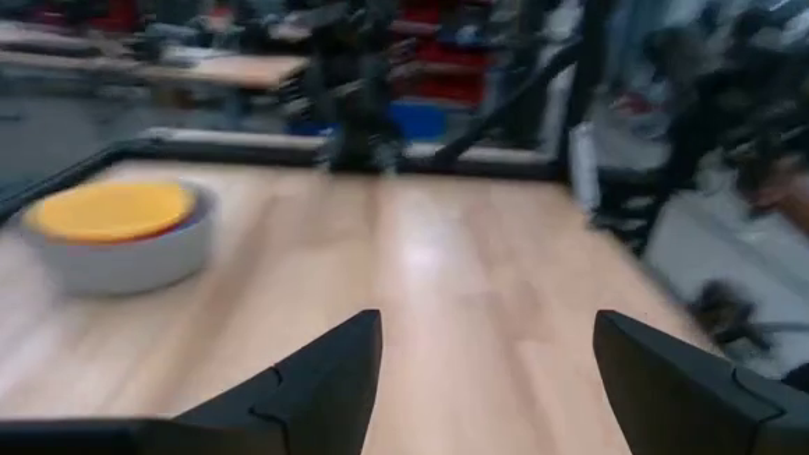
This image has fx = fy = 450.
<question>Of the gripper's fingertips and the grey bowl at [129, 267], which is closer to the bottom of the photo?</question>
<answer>The gripper's fingertips.</answer>
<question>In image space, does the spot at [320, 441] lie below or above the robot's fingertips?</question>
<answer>Below.</answer>
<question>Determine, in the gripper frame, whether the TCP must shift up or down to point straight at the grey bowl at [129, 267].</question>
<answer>Down.</answer>
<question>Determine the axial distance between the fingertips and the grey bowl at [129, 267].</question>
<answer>27.0 cm.</answer>
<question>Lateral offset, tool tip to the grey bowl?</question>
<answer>29.4 cm left.</answer>
